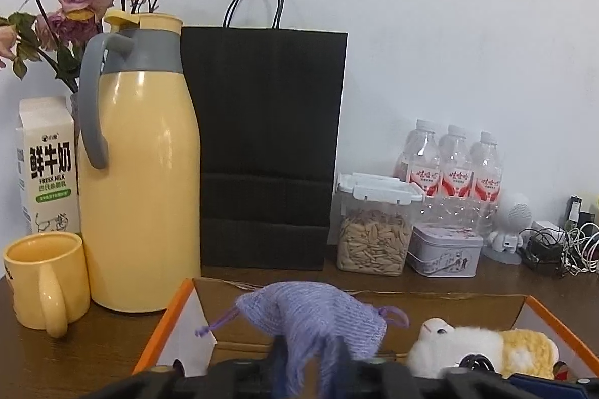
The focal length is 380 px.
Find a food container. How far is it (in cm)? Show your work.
Pixel: (379, 206)
Edges: (341, 220), (411, 229)
Apparent size = √((411 − 341)² + (229 − 220)²) = 71 px
Actual size ≈ 10.0 cm
Depth = focal length × actual size / apparent size = 380 × 10.0 / 71 = 53.5 cm
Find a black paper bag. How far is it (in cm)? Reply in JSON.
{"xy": [263, 89], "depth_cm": 45.9}
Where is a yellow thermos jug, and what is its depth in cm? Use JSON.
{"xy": [140, 140], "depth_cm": 32.4}
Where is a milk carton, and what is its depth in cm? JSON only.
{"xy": [47, 163], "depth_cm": 38.4}
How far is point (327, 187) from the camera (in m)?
0.506
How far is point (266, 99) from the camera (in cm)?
46.4
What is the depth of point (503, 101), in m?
0.605
